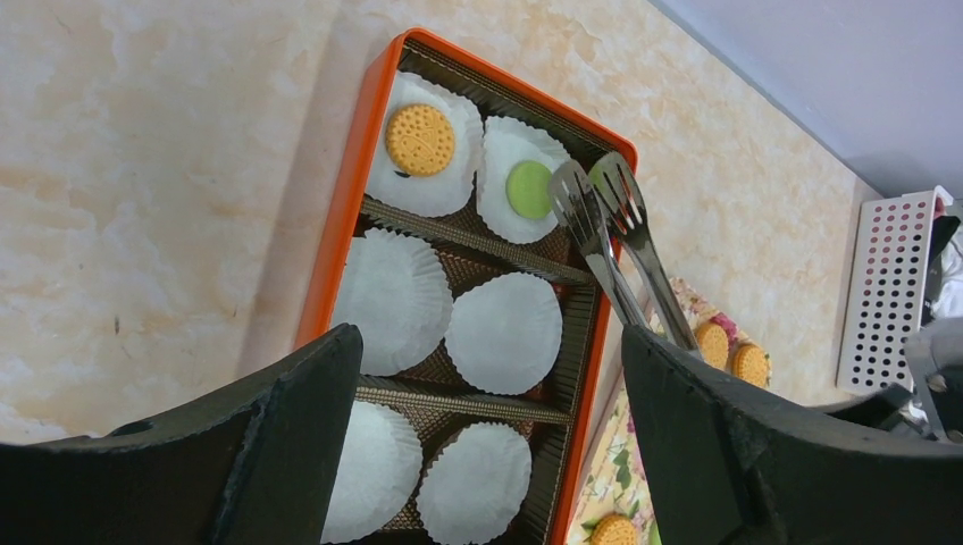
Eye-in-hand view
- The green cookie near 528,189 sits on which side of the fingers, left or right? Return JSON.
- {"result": "right"}
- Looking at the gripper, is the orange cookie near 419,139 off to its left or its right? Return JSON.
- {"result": "left"}
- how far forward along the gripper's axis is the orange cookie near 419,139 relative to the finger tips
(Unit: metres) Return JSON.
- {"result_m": 0.199}
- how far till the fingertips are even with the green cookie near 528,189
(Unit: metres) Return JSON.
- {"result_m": 0.213}
